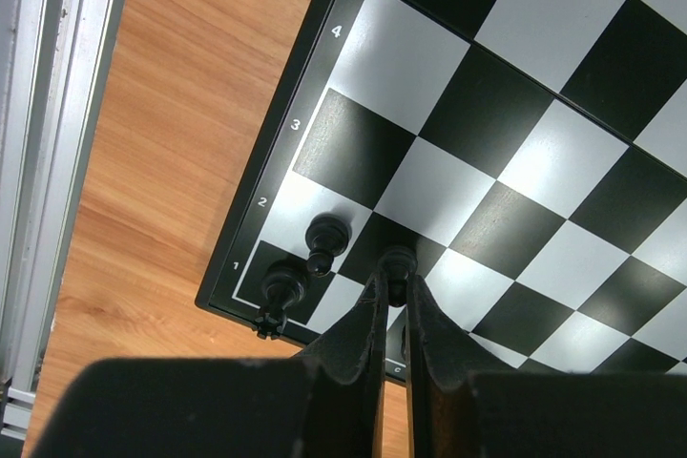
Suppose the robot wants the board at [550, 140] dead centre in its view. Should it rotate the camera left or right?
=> right
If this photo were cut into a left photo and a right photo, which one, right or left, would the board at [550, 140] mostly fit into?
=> right
